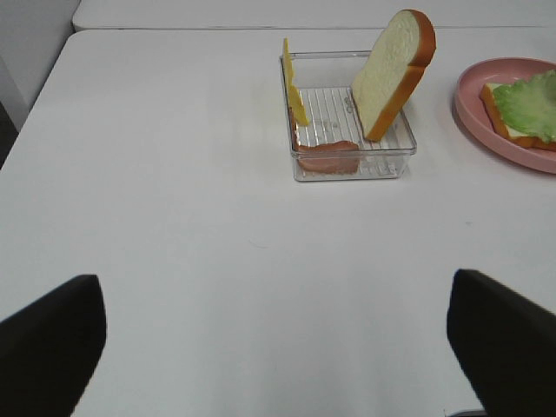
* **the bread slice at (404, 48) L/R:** right
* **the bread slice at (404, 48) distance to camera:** 0.464 m
